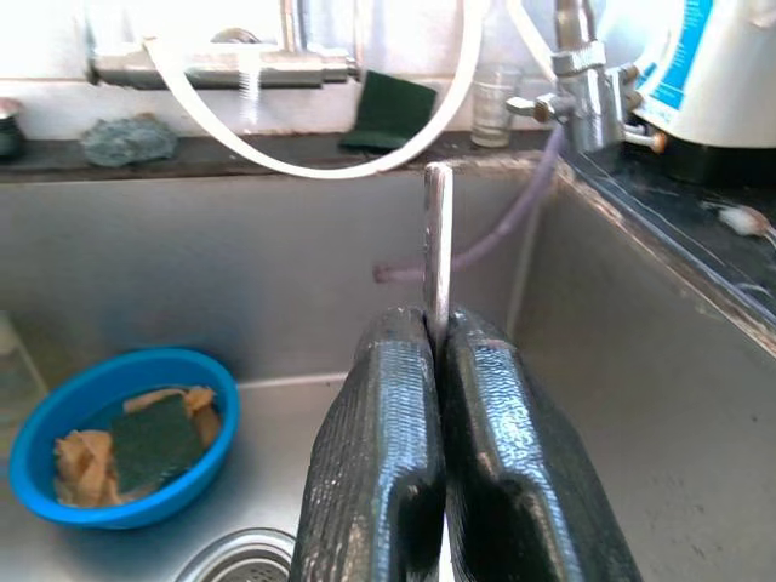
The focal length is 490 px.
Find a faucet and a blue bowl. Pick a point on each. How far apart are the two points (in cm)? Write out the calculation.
Faucet: at (588, 102), depth: about 24.4 cm
Blue bowl: at (90, 399), depth: about 41.2 cm
Difference in the image plane: about 40.2 cm
Depth difference = 41.2 - 24.4 = 16.8 cm
Total distance = sqrt(difference in the image plane^2 + depth difference^2) = sqrt(40.2^2 + 16.8^2) = 43.6 cm
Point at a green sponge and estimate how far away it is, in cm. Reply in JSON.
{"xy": [158, 443], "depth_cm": 39.5}
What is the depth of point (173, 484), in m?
0.347
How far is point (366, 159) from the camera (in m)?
0.377
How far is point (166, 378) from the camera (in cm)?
43.7
